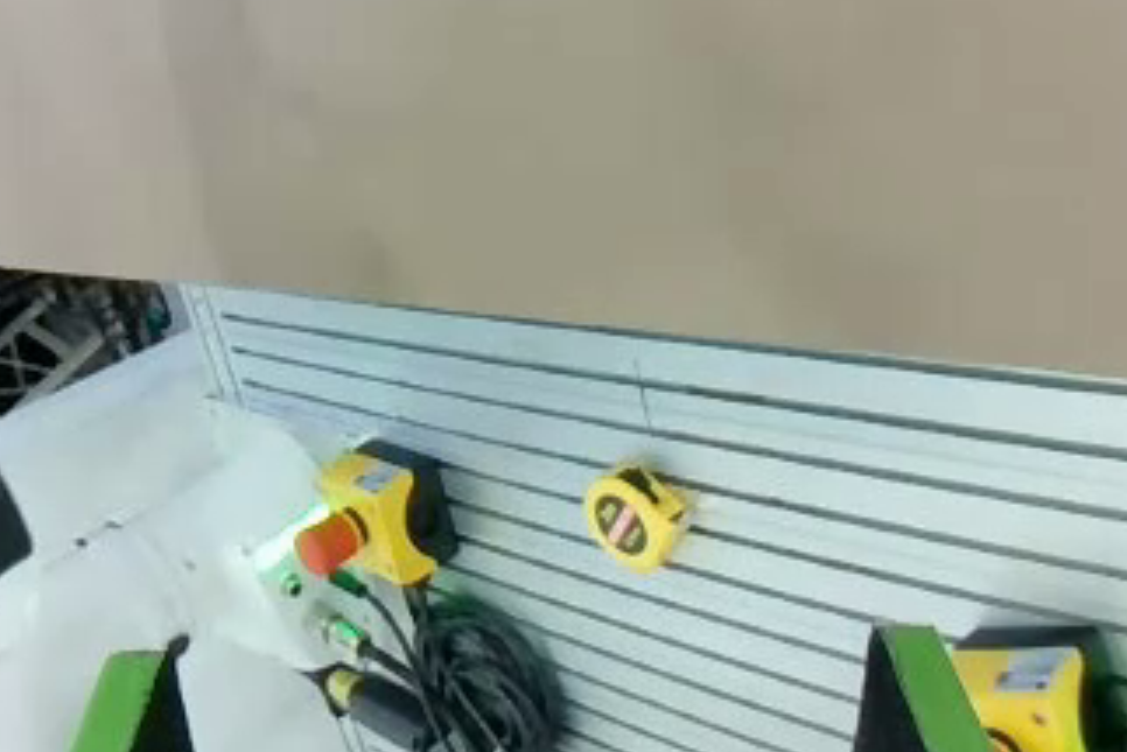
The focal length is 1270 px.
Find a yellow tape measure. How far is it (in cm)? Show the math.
Location: (638, 515)
Edge pixels: (593, 490), (675, 544)
Apparent size = sqrt((675 - 593)^2 + (544 - 490)^2) = 98 px
True size: about 5.8 cm
Depth = focal length * true size / apparent size = 1270 * 5.8 / 98 = 75.2 cm
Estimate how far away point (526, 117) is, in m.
0.47
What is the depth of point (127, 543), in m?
0.92
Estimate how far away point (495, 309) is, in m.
0.53
